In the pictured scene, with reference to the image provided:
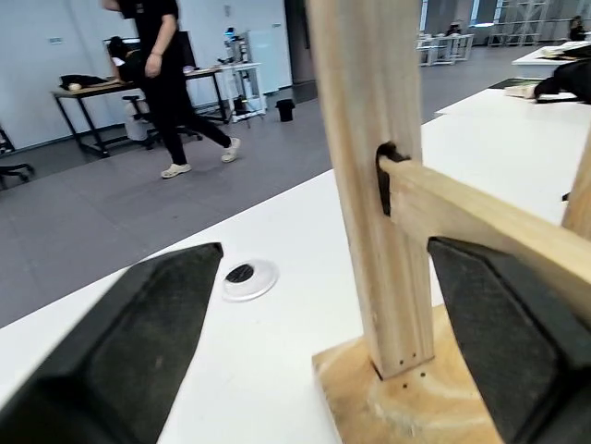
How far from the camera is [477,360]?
71 millimetres

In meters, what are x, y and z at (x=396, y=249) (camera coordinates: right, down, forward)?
(0.041, 0.006, 0.135)

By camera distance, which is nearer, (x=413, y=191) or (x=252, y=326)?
(x=413, y=191)

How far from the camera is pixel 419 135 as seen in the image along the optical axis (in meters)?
0.118

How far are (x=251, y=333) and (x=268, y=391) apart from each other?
5.1 cm

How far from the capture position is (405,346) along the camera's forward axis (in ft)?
0.536

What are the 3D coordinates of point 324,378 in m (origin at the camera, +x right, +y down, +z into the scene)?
(0.009, 0.089, 0.176)

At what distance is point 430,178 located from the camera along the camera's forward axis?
94 millimetres

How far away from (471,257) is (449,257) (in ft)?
0.037

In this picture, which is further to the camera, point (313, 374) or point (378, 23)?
point (313, 374)

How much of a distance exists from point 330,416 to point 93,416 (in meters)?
0.151

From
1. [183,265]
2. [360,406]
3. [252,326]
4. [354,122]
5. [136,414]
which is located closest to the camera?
[136,414]

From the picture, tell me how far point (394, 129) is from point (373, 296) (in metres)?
0.081

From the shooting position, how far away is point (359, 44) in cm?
10.1

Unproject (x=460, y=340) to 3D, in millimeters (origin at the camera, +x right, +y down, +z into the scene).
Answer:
(43, 30, 80)

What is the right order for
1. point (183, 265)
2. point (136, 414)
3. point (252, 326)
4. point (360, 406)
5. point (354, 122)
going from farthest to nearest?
1. point (252, 326)
2. point (360, 406)
3. point (354, 122)
4. point (183, 265)
5. point (136, 414)

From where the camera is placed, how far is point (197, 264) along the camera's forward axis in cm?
8.3

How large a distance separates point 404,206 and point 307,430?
0.474 feet

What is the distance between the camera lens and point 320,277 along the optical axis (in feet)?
0.892

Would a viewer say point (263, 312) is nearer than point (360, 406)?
No

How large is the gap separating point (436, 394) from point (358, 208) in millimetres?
120

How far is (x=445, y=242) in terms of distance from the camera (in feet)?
0.270

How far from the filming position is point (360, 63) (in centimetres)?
10.3
